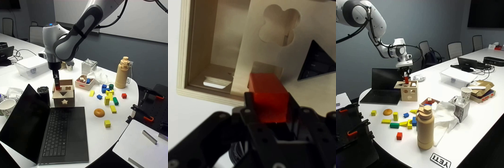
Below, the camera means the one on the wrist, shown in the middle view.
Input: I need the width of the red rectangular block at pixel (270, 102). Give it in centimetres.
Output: 3.1
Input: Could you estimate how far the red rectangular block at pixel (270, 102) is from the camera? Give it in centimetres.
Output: 15.0
